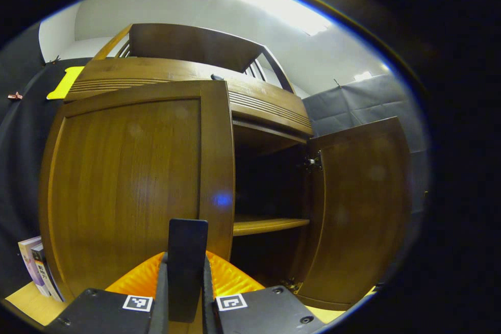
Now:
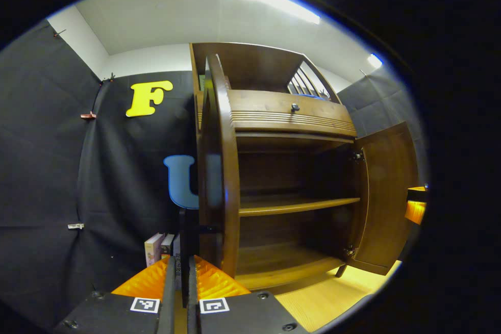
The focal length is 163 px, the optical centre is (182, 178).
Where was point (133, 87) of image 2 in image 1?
[67, 70]
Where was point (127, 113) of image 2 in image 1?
[48, 96]
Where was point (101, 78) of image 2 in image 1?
[46, 60]
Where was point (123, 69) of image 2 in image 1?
[72, 53]
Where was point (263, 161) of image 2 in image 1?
hidden
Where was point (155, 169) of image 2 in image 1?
hidden
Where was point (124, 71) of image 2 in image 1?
[72, 54]
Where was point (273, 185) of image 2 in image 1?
hidden
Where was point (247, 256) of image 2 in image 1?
hidden
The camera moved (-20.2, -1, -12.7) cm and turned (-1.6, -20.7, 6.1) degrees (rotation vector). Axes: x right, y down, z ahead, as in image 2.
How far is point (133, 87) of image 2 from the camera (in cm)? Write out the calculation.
In image 1: (67, 70)
Lens distortion: too large to triangulate
Depth ≈ 91.6 cm
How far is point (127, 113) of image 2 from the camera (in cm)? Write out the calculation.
In image 1: (48, 96)
Lens distortion: too large to triangulate
Depth ≈ 88.9 cm
